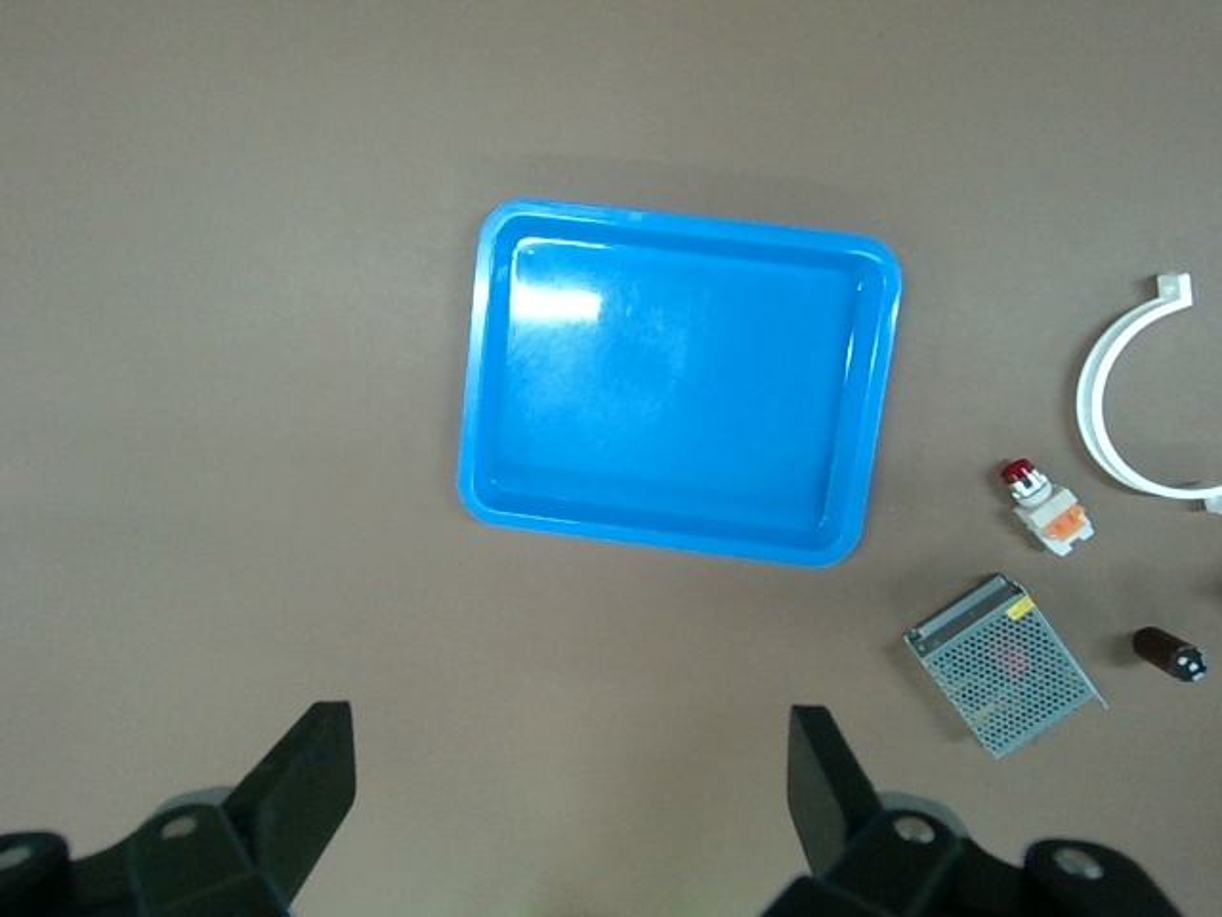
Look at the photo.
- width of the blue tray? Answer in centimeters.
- 33.3 cm.
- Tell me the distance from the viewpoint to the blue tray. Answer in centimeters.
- 62.0 cm.
